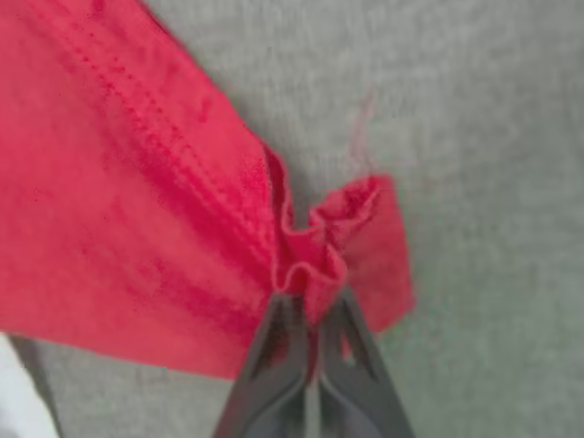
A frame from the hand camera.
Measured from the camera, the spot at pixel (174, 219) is 122 millimetres away.
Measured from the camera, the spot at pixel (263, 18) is 117 millimetres away.
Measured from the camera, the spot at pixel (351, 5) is 114 millimetres away.
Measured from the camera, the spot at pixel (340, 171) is 117 millimetres away.
